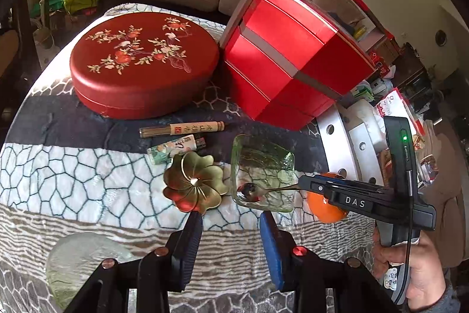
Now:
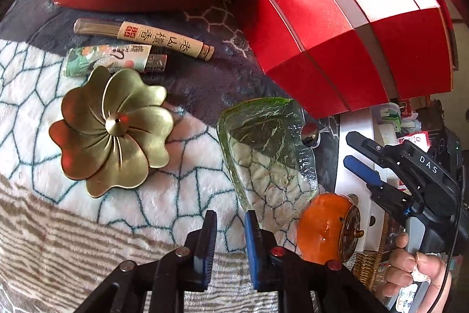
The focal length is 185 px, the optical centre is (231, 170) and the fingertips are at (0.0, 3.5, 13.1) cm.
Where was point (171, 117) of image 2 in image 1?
[220, 168]
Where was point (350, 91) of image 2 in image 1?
[308, 107]
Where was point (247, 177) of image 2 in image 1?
[266, 185]
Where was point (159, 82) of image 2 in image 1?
[206, 153]
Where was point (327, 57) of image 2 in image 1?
[284, 98]
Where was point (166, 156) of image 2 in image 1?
[226, 187]
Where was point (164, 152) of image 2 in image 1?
[224, 185]
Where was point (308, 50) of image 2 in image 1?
[272, 100]
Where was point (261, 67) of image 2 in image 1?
[250, 117]
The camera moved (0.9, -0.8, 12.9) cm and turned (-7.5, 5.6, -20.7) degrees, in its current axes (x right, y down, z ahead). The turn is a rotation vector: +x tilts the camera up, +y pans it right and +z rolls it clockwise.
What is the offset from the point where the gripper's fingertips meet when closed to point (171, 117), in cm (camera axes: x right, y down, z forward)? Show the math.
Match in image 1: (220, 168)
Lens distortion: small
Corrected for the turn = (220, 168) rotated by (7.5, -5.6, 20.7) degrees = (208, 137)
Parallax in x = 208 - 171 = 37 px
Pixels from centre = 208 - 231 = -23 px
Depth = (focal length * move right - pixels from centre * move ahead) / parallax = (185 * 0.9 - (-23) * 12.9) / 37 = (166.5 - (-296.7)) / 37 = 463.2 / 37 = 12.5 cm
Right of the camera: about -4.3 cm
Down from the camera: about -3.8 cm
Offset = (right, down, depth) - fingertips = (-4.3, -3.8, 12.5) - (0.0, 3.5, 13.1) = (-4.3, -7.3, -0.6) cm
Between the fingers? no
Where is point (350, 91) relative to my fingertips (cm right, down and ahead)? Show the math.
Match in image 1: (308, 107)
Lens distortion: too large to triangulate
Estimated depth: about 16.4 cm
Right of the camera: about 13.5 cm
Down from the camera: about -9.0 cm
Offset = (right, down, depth) - fingertips = (13.5, -9.0, 16.4) - (0.0, 3.5, 13.1) = (13.5, -12.5, 3.3) cm
Between the fingers? no
